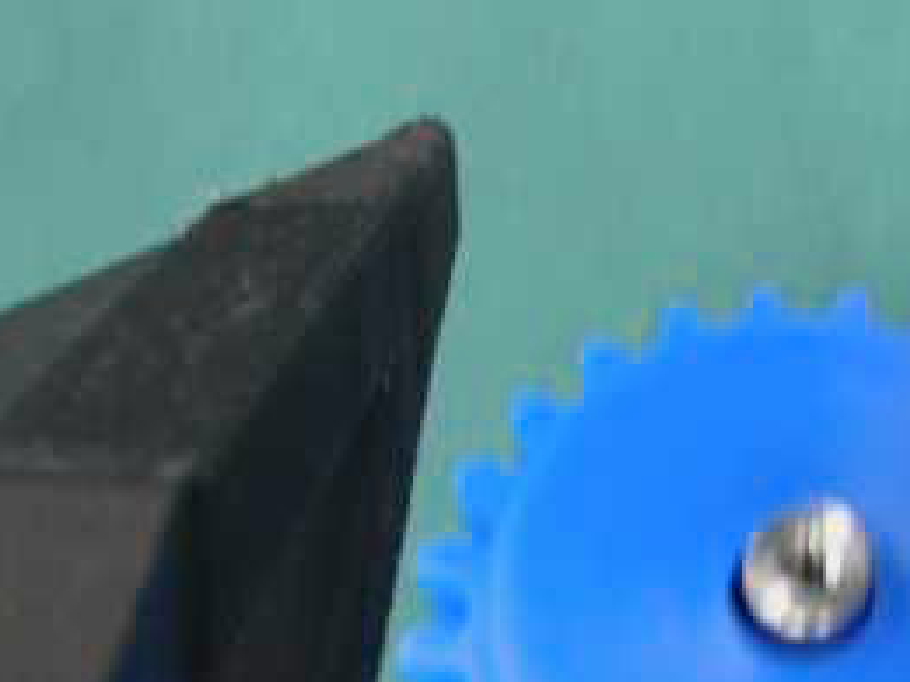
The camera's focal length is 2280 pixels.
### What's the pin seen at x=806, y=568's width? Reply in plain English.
Best guess: 0.5 in.

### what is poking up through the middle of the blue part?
a shiny metal shaft

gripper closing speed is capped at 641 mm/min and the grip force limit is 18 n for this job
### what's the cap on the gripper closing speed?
641 mm/min

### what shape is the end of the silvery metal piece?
round

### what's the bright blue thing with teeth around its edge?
a gear

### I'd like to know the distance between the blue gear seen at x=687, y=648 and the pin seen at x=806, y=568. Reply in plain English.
approx 0.5 in

